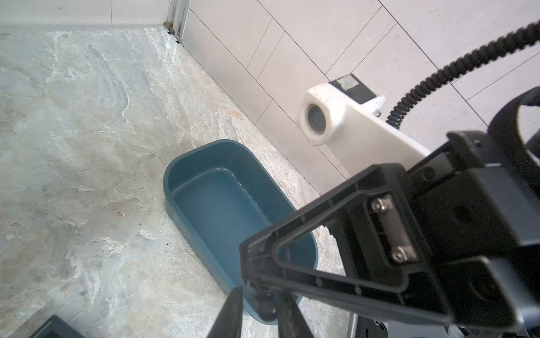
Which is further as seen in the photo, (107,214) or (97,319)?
(107,214)

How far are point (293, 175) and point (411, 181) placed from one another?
39.3cm

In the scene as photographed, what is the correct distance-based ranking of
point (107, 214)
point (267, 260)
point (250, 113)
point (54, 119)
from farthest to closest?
point (250, 113), point (54, 119), point (107, 214), point (267, 260)

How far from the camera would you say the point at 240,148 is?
353 mm

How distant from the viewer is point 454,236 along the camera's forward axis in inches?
3.22

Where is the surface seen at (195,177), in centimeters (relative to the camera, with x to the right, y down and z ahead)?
(-12.9, 1.4, 33.7)

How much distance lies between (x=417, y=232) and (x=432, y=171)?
29 millimetres

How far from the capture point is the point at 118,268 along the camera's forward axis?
0.223 meters

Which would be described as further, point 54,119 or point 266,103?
point 266,103

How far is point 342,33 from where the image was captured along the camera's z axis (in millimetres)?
417

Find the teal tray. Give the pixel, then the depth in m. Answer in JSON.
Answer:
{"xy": [220, 202], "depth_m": 0.341}

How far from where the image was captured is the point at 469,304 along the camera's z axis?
7.2cm

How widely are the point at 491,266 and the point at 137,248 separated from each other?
0.309 meters

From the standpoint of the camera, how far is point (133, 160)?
29.8 cm

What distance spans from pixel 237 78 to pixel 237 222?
383mm

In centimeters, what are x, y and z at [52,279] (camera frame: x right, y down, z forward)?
(-22.6, 10.6, 18.8)

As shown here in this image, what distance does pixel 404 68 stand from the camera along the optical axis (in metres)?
0.399

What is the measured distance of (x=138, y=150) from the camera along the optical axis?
30.9 cm
